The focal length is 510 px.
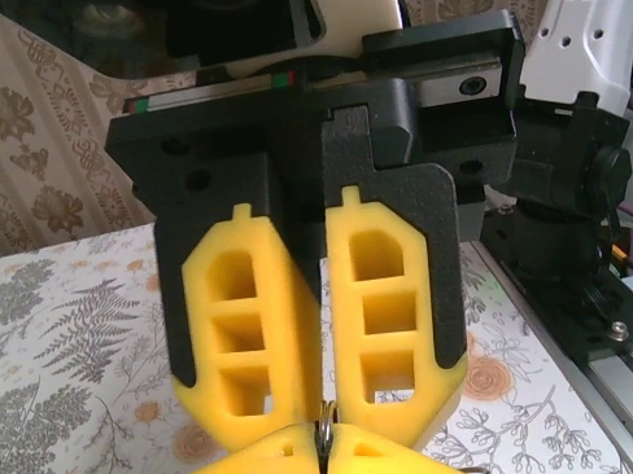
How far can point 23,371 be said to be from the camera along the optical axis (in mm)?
441

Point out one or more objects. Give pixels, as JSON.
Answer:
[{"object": "keyring", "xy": [323, 428]}]

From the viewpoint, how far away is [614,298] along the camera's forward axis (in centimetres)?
37.3

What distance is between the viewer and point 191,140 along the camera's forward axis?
114 millimetres

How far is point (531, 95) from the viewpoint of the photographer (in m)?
0.342

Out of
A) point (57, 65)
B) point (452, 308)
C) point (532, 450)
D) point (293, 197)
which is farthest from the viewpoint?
point (57, 65)

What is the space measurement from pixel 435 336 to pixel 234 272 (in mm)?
45

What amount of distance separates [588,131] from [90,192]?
1.917ft

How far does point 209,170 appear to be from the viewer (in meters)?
0.115

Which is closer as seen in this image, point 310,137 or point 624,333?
point 310,137

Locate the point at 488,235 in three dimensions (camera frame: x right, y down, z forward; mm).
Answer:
(159, -1, 470)

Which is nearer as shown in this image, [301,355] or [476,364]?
[301,355]

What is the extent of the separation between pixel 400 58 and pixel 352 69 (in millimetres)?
11

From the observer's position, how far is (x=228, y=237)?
106mm

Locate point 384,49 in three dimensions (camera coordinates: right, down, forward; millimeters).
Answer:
(15, -41, 112)

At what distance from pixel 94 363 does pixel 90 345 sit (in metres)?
0.028

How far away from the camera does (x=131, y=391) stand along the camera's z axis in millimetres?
396

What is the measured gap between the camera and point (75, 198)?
66.9 cm
